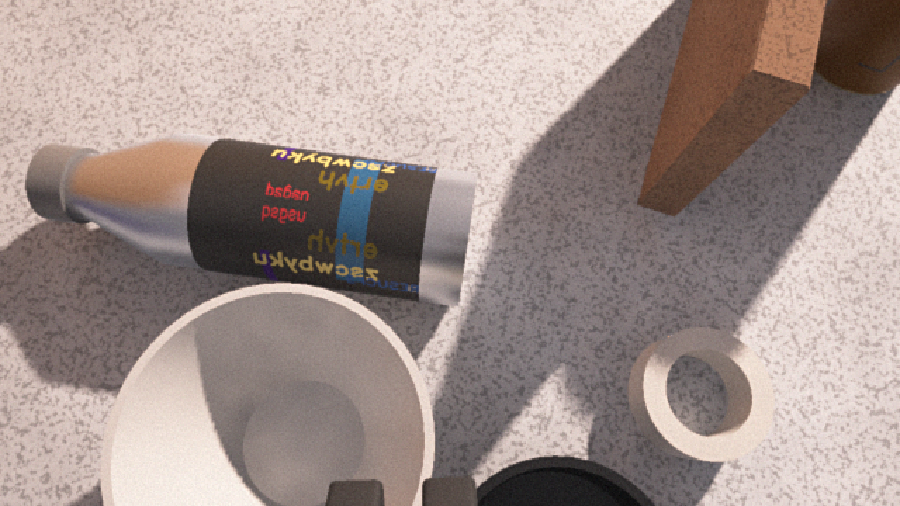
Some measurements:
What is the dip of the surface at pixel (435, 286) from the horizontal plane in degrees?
63
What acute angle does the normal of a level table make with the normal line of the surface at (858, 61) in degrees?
90
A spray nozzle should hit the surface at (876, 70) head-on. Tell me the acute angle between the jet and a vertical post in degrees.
90
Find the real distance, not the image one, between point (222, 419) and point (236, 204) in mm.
79
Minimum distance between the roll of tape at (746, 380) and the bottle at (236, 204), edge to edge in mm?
73
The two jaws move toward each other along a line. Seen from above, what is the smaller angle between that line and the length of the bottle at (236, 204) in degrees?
10
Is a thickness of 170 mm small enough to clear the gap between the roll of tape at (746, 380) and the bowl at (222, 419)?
no
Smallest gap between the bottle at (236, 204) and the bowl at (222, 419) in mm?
15
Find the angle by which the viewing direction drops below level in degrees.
73
